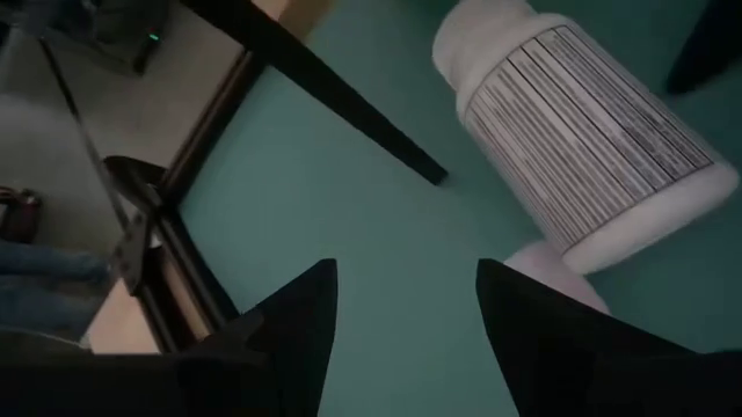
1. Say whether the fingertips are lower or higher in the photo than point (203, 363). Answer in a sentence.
The fingertips are higher in the photo.
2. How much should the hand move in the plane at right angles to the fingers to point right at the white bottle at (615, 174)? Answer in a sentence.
Shift it 7.4 cm to the right and 2.3 cm up.
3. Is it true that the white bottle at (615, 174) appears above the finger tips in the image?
Yes.
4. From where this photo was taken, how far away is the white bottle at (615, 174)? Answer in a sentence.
It's roughly 13.1 cm from the lens.
